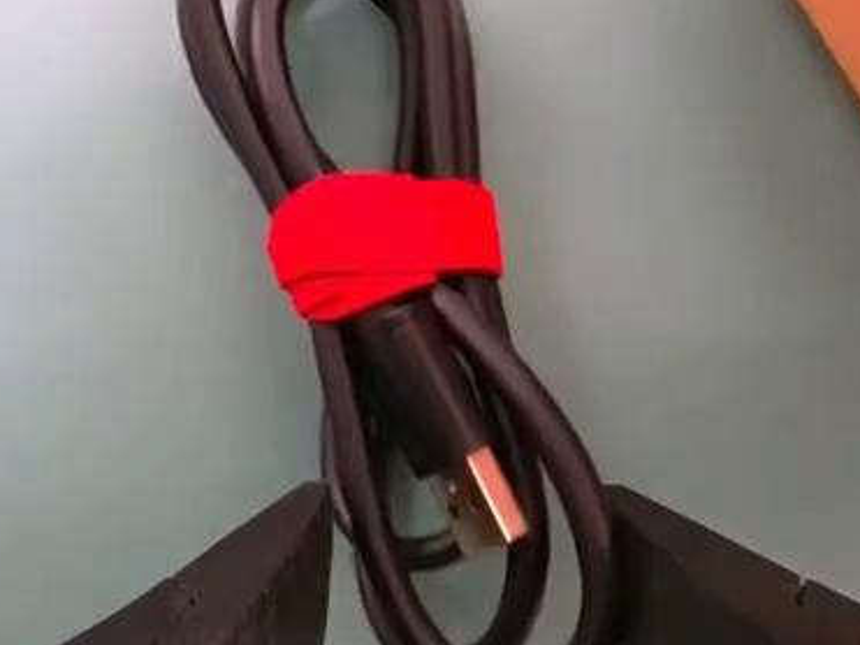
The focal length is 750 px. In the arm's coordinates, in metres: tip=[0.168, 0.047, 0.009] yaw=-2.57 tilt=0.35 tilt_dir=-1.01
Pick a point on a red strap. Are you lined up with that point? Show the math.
Red strap: at (372, 228)
Going straight down, the gripper lands at: (466, 515)
Gap right in the picture ~ -0.013 m
Gap up in the picture ~ 0.039 m
Picture right, in the arm's axes = (cos(yaw), sin(yaw)) = (cos(-2.57), sin(-2.57)) = (-0.841, -0.541)
Picture up, in the arm's axes = (-sin(yaw), cos(yaw)) = (0.541, -0.841)
Move = gap right * picture right + gap up * picture up = -0.013 * (-0.841, -0.541) + 0.039 * (0.541, -0.841) = (0.032, -0.026) m
Target = tip + move = (0.168, 0.047) + (0.032, -0.026) = (0.200, 0.021) m
Distance to move = sqrt(0.032**2 + (-0.026)**2) = 0.041 m
Lined up (within 0.02 m)? 0.041 >= 0.02, so no
